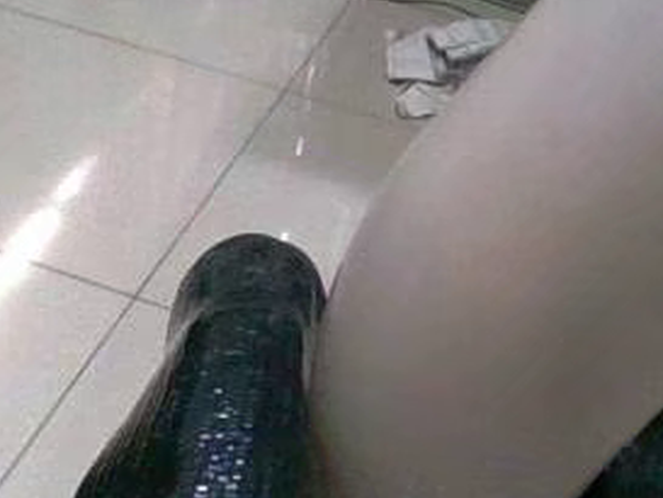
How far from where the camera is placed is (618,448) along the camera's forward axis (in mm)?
64

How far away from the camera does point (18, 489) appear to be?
86.2cm

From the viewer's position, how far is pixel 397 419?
6.6 cm

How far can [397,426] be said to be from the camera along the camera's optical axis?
2.61 inches

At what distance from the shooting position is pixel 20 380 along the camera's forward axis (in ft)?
3.13

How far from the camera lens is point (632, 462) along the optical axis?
6.3 cm

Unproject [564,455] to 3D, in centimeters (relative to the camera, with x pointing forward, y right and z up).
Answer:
(6.3, 1.5, -1.3)

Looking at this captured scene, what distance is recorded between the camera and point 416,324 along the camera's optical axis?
6.5cm

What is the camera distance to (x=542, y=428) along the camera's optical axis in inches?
2.45

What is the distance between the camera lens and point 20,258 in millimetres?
1085
